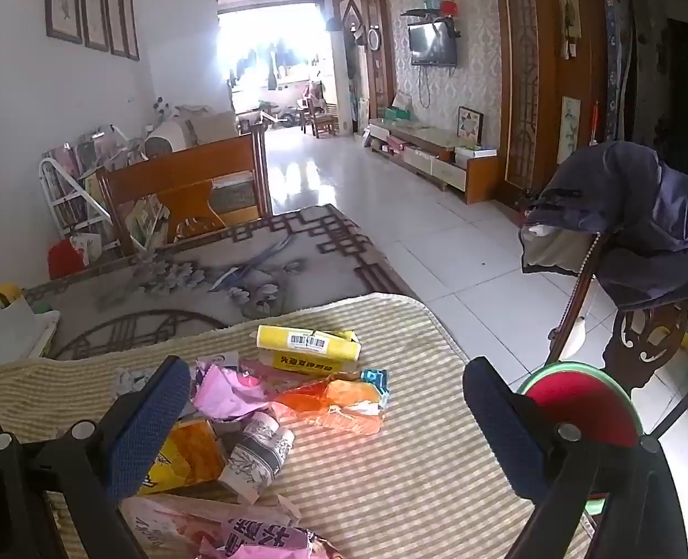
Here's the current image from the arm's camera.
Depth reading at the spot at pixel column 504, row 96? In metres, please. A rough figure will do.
2.0
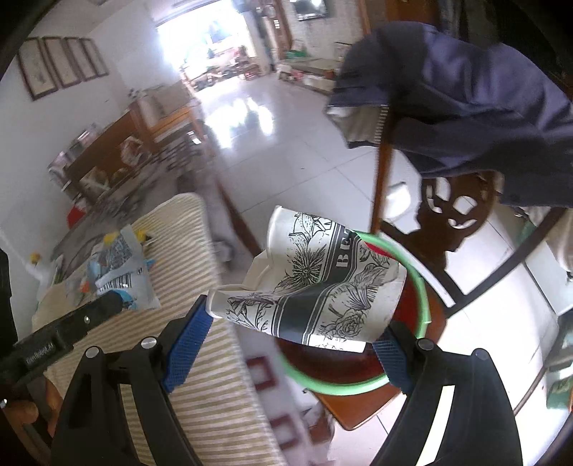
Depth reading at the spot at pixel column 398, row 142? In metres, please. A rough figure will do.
0.4
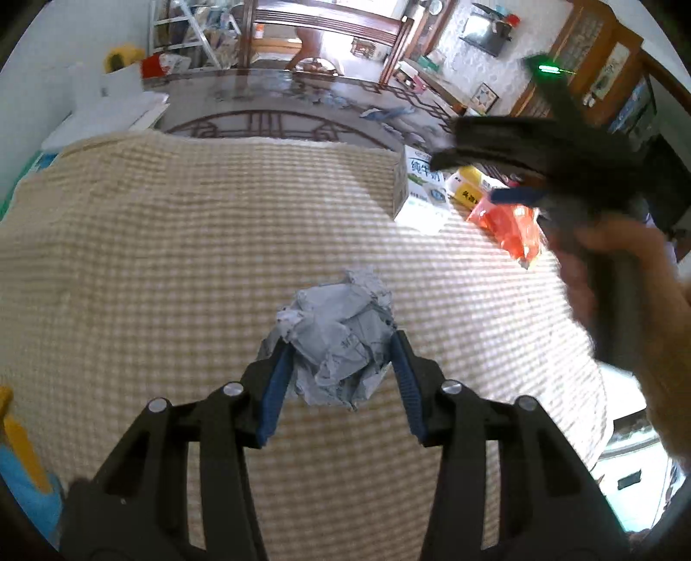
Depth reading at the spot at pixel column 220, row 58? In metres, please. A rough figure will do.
0.8
